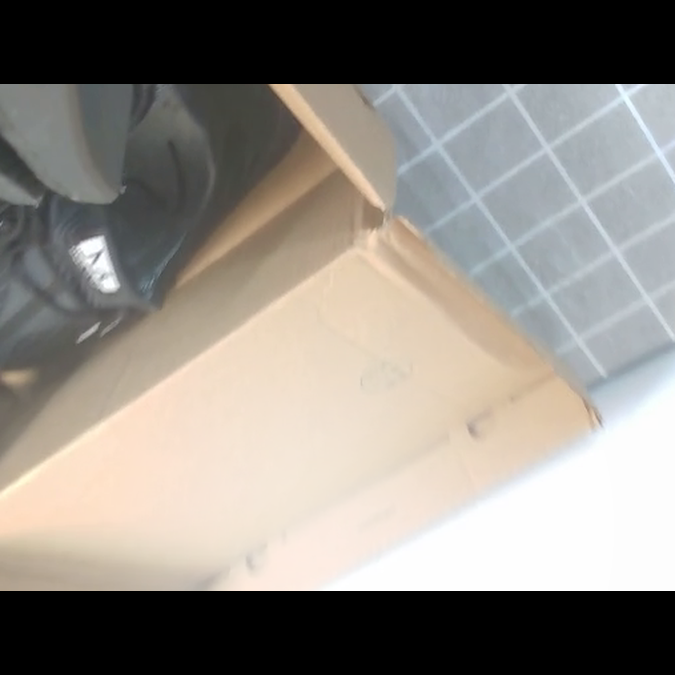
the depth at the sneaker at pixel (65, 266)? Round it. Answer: approximately 17 inches
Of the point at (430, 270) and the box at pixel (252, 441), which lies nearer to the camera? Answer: the point at (430, 270)
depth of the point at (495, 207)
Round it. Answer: approximately 19 inches
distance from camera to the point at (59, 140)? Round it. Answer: approximately 4 inches
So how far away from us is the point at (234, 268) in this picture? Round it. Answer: approximately 18 inches
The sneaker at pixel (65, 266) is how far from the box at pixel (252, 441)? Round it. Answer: approximately 5 inches
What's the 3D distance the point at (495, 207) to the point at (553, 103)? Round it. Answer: approximately 3 inches
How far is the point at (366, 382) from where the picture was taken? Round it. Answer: approximately 17 inches
